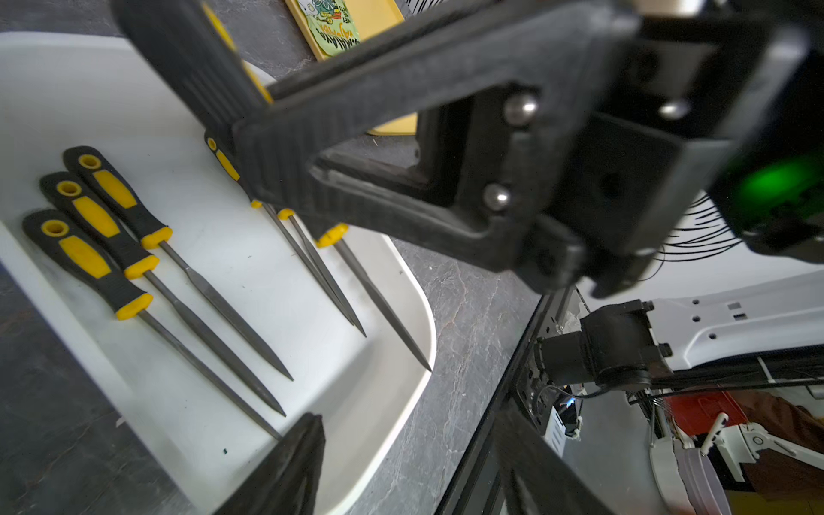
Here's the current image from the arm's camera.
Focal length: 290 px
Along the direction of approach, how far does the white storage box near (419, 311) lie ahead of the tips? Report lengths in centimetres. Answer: 11.8
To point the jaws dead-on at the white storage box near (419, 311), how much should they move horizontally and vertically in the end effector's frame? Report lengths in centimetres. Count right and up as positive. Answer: 0.8, -4.5
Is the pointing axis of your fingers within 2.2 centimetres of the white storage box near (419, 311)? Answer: no
